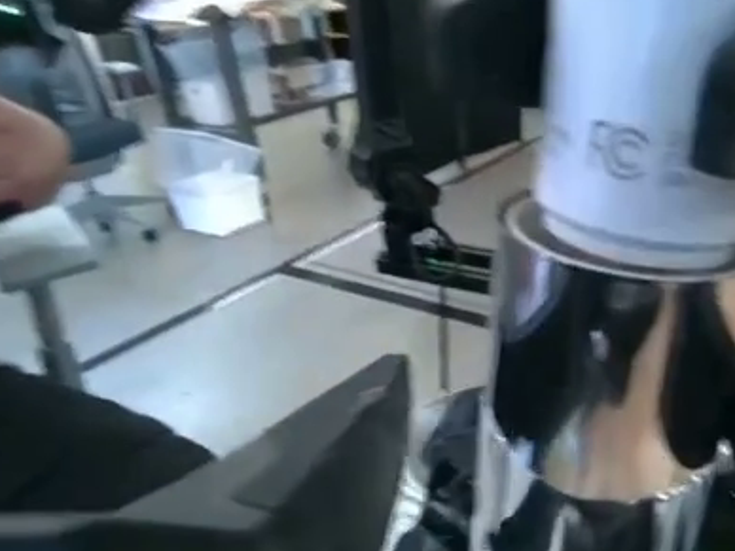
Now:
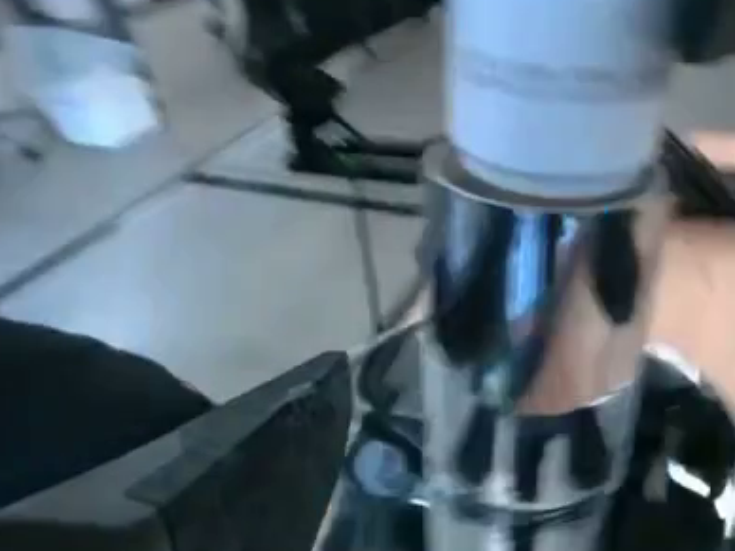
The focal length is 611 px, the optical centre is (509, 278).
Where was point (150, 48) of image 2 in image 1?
[271, 152]
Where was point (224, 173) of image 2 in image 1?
[320, 269]
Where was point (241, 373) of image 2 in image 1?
hidden
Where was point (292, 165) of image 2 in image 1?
[384, 267]
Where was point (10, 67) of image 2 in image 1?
[152, 161]
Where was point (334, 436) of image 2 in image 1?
on the gripper
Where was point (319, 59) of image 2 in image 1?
[423, 171]
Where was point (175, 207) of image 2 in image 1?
[267, 296]
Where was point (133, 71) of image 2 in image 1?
[253, 170]
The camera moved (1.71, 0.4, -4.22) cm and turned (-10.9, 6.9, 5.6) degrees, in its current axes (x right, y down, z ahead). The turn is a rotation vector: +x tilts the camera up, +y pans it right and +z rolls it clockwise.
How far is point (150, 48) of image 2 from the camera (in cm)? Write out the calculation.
Same point in image 1: (271, 152)
Lens distortion: small
Without the rotation = (271, 152) rotated by (10.9, -6.9, -5.6) degrees = (145, 44)
Parallax in x = 145 - 150 = -5 px, too small to triangulate
Estimated depth ≈ 307.6 cm
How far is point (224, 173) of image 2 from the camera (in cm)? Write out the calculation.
Same point in image 1: (320, 269)
Lens distortion: small
Without the rotation = (320, 269) rotated by (10.9, -6.9, -5.6) degrees = (225, 172)
Parallax in x = 225 - 224 = 1 px, too small to triangulate
Estimated depth ≈ 243.5 cm
